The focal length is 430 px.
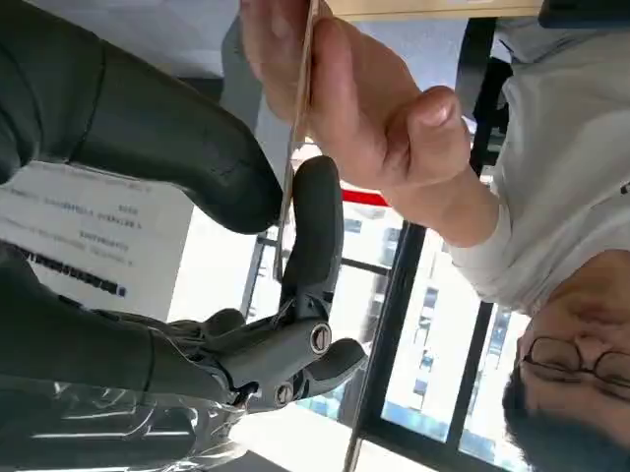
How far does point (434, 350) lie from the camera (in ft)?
8.95

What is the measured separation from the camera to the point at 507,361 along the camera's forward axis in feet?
8.44

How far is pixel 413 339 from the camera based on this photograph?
2791 millimetres

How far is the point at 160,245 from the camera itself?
2513 millimetres

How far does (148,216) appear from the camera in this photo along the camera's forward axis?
101.68 inches

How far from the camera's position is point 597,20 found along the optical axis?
30.7cm

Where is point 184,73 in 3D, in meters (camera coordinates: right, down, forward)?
(-0.884, -1.102, 2.832)

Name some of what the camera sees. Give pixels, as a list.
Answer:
- card [297, 128]

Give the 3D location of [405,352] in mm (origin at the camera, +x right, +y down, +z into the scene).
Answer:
(578, 756, 2787)

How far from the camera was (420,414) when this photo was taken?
103.85 inches

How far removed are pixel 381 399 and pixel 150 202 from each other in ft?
6.33

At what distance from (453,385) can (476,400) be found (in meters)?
0.15

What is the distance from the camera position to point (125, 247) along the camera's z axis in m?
2.60

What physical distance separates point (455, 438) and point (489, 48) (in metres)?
2.40
